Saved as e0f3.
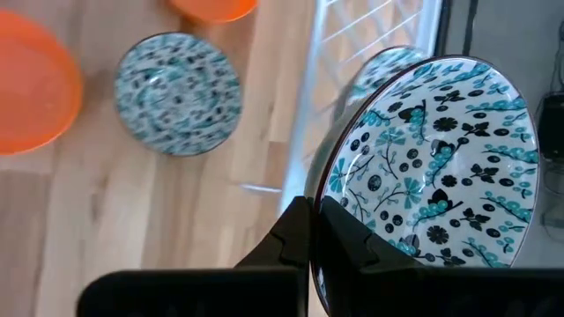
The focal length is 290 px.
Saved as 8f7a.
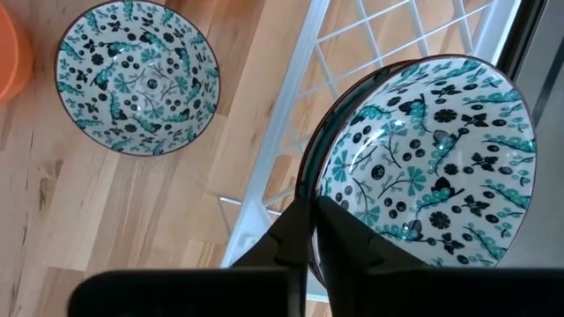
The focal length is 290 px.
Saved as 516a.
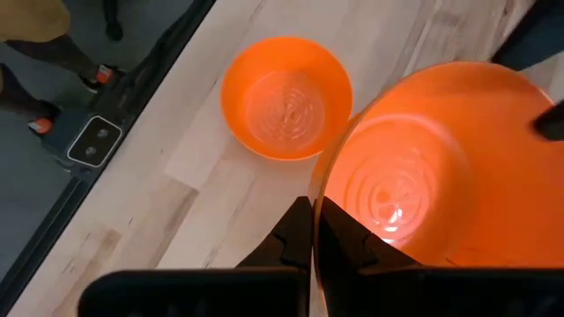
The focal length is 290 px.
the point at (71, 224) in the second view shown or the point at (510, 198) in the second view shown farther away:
The point at (71, 224) in the second view shown
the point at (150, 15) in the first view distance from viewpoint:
0.314 metres
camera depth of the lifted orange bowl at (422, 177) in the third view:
0.147 metres
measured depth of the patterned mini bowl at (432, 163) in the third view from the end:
0.157 metres
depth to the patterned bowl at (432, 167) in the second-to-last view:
0.154 metres
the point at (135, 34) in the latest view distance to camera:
1.181 metres
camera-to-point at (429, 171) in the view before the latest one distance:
0.154 metres
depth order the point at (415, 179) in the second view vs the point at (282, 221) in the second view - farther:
The point at (415, 179) in the second view
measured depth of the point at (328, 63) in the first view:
0.422 metres
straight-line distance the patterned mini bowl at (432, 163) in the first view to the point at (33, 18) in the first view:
0.369 metres
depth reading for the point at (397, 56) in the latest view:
0.327 metres
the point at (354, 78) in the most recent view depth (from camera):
0.319 metres
